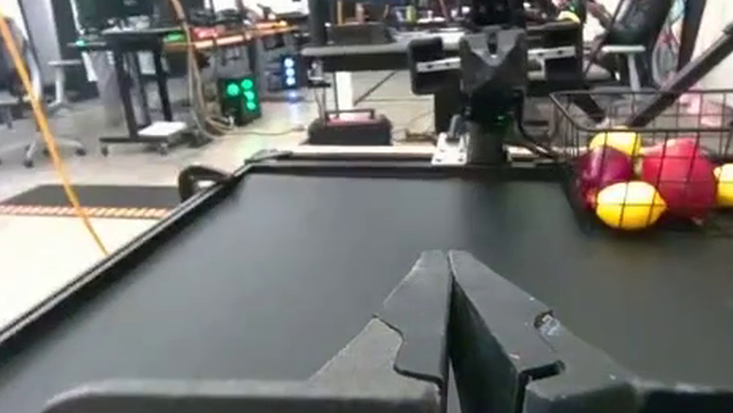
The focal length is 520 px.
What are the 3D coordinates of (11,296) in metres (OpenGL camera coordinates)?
(-1.475, -0.373, -2.239)

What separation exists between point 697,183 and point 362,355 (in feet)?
2.01

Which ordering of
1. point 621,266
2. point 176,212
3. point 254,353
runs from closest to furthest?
point 254,353 < point 621,266 < point 176,212

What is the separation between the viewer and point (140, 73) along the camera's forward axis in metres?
4.51

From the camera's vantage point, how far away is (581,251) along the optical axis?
1.658 ft

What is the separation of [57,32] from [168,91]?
3.688 feet

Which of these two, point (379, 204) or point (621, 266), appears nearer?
point (621, 266)

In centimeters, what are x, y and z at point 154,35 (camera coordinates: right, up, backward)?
(-163.7, 132.6, -405.6)

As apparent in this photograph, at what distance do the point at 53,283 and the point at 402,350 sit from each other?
2.65 meters

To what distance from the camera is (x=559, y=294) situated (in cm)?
43.5

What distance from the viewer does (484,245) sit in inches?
20.96

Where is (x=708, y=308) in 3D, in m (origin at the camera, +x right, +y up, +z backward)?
(0.277, -0.083, -0.398)

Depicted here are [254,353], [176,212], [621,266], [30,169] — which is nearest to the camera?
[254,353]

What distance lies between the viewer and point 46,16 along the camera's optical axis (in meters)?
4.97

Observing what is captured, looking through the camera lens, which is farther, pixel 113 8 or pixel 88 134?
pixel 88 134

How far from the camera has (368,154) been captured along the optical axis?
2.873ft

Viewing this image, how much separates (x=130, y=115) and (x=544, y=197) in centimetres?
446.3

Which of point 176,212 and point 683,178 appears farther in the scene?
point 176,212

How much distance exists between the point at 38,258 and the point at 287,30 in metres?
3.33

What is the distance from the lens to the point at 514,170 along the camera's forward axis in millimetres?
737

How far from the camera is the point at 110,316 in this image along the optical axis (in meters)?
0.46

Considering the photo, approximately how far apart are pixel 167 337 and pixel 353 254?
0.616ft

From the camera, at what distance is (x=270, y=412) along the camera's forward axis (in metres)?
0.04
